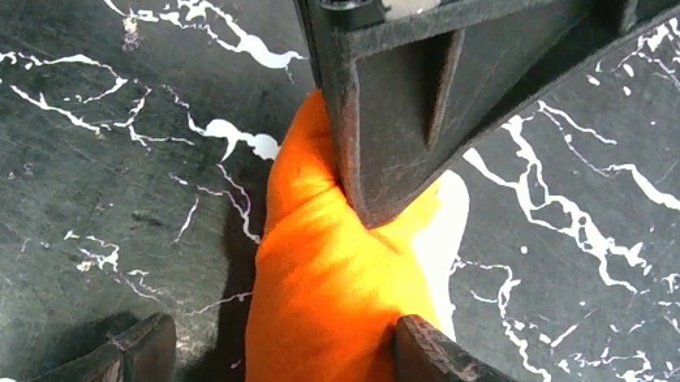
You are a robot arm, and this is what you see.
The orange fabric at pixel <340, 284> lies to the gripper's right.
